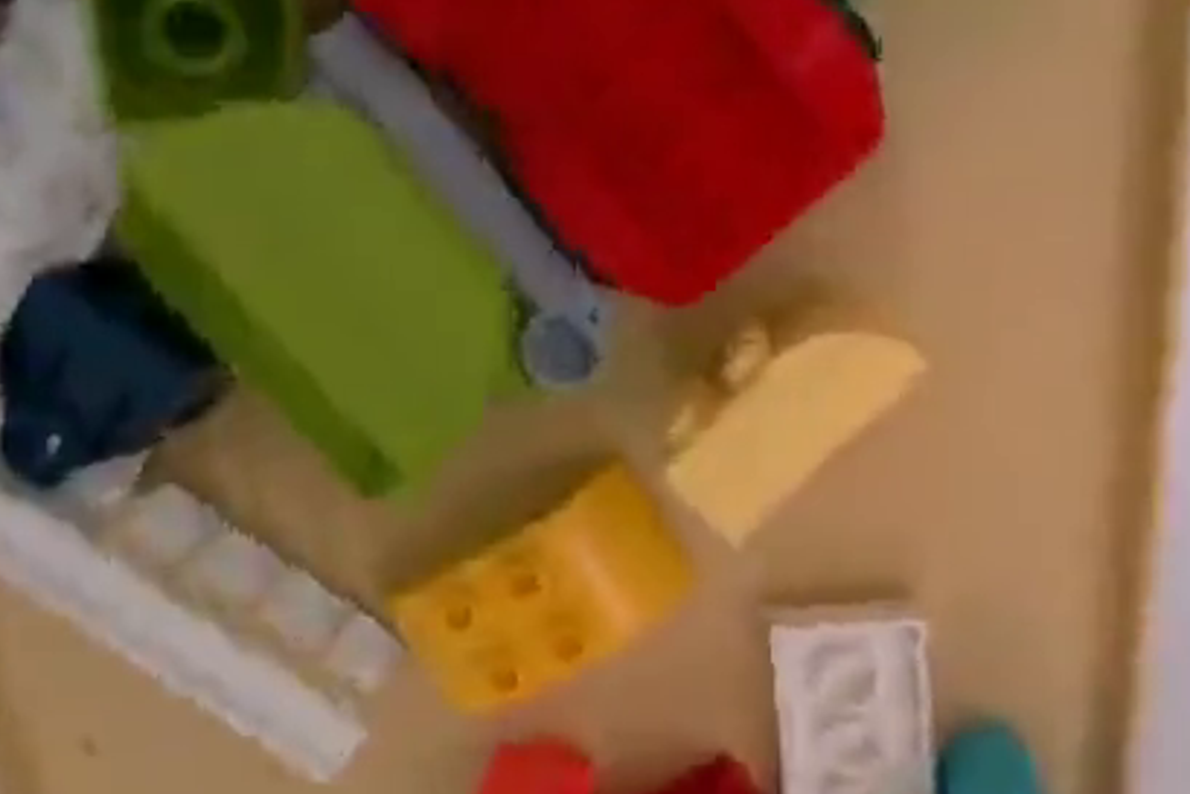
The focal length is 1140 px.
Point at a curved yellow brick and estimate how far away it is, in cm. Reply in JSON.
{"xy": [539, 594], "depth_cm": 22.9}
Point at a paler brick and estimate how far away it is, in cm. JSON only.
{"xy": [792, 423], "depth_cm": 19.9}
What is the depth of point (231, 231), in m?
0.162
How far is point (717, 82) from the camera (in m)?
0.181
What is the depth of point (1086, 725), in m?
0.252
